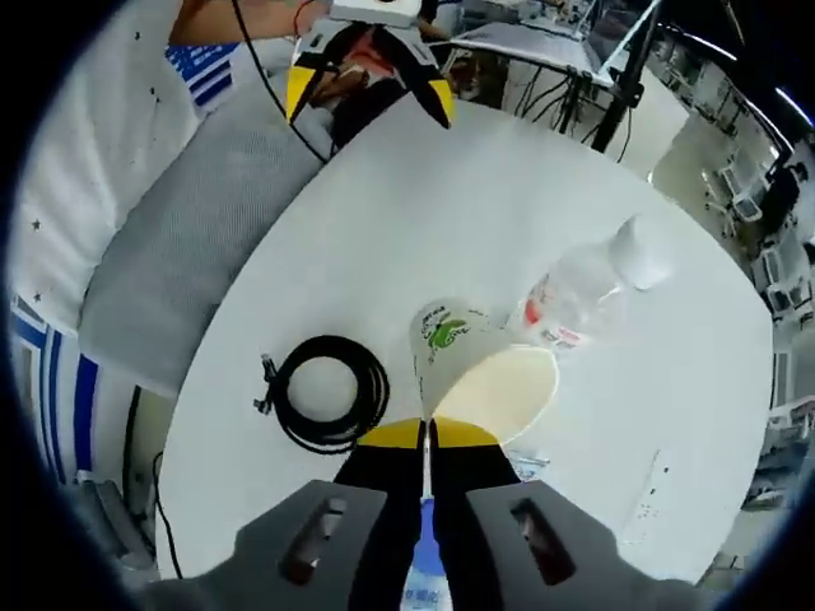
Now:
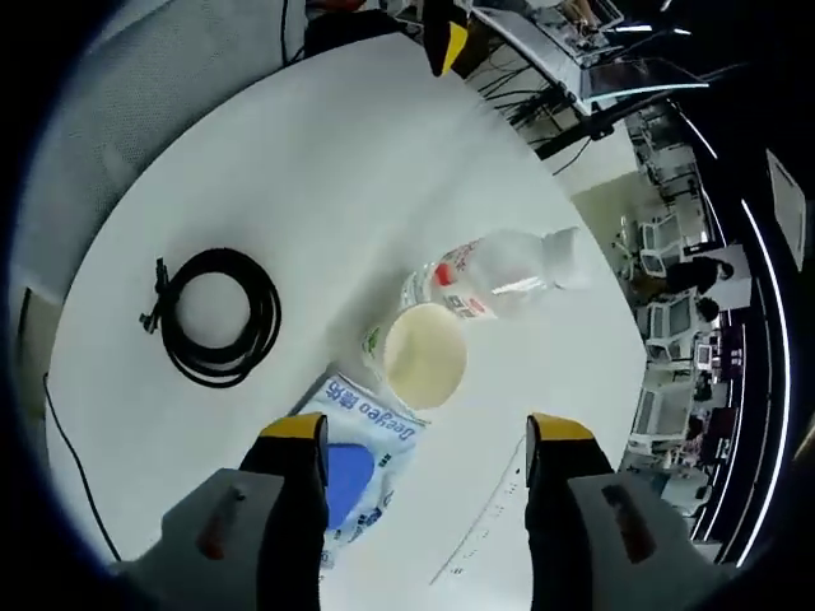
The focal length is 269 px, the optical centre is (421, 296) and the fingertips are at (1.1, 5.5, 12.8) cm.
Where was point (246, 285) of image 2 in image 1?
[349, 362]
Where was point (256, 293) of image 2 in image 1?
[360, 367]
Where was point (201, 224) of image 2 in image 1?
[297, 318]
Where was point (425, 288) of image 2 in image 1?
[520, 329]
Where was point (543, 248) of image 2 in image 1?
[610, 255]
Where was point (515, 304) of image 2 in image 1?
[604, 321]
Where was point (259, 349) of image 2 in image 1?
[372, 415]
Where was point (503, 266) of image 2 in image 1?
[587, 284]
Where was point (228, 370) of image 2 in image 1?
[345, 437]
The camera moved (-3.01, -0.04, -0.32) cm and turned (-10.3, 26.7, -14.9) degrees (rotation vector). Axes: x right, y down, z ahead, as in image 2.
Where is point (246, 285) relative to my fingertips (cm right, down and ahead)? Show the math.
Same point in image 1: (349, 362)
Lens distortion: too large to triangulate
Depth by eye ≈ 18.6 cm
Right of the camera ≈ -14.3 cm
Down from the camera ≈ -0.9 cm
From the fingertips = (right, down, depth) - fingertips = (-14.3, -0.9, 18.6) - (1.1, 5.5, 12.8) = (-15.4, -6.4, 5.8) cm
Between the fingers? no
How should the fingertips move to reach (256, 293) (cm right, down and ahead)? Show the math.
Same point in image 1: (360, 367)
Lens distortion: too large to triangulate
Depth by eye ≈ 18.9 cm
Right of the camera ≈ -13.4 cm
Down from the camera ≈ -0.2 cm
From the fingertips = (right, down, depth) - fingertips = (-13.4, -0.2, 18.9) - (1.1, 5.5, 12.8) = (-14.5, -5.7, 6.1) cm
Between the fingers? no
